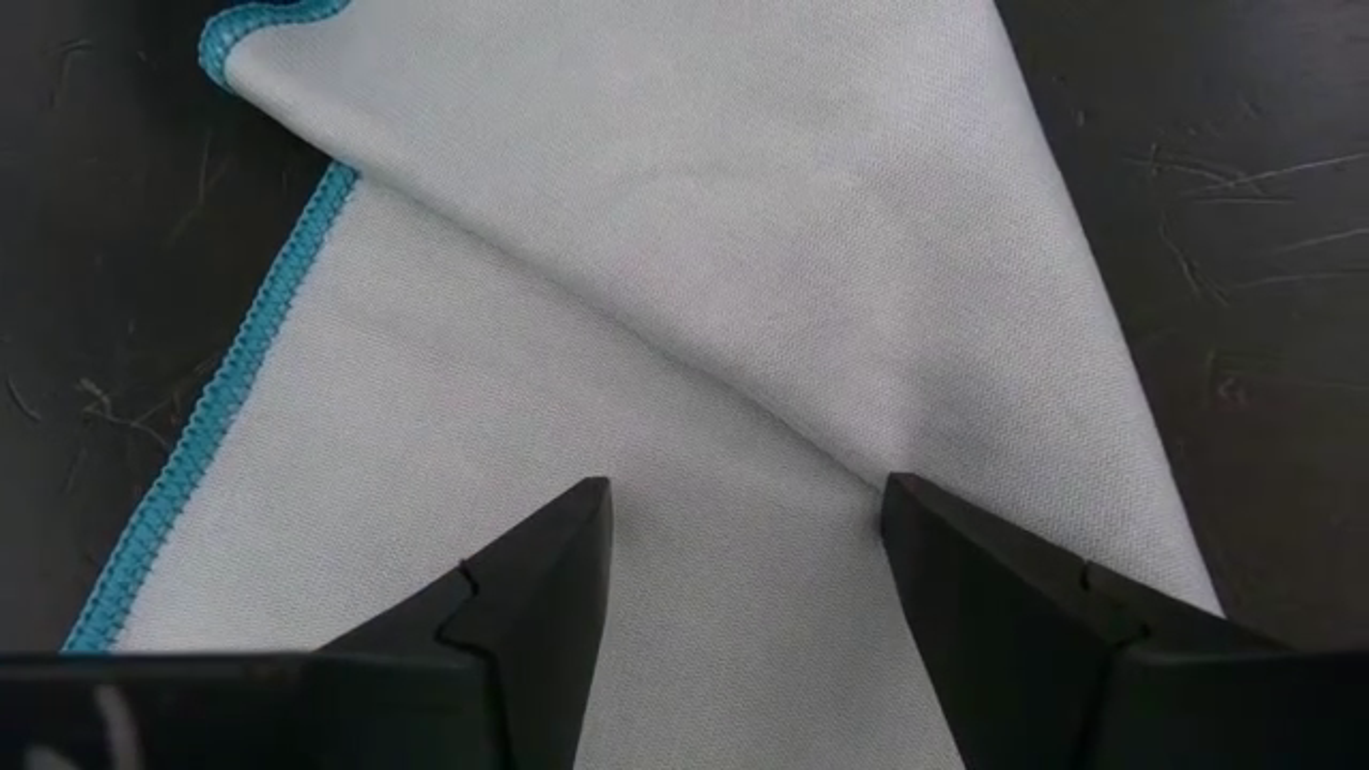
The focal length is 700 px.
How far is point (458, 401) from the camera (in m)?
0.12
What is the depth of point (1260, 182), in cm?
11.7
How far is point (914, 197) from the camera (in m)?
0.12
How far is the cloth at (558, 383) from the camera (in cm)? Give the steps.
Real size ≈ 15.7 cm
Opposite edges: (217, 383), (1136, 383)
Size in the image = 1136 - 217 = 919 px
Depth = focal length × real size / size in the image = 700 × 15.7 / 919 = 12.0 cm
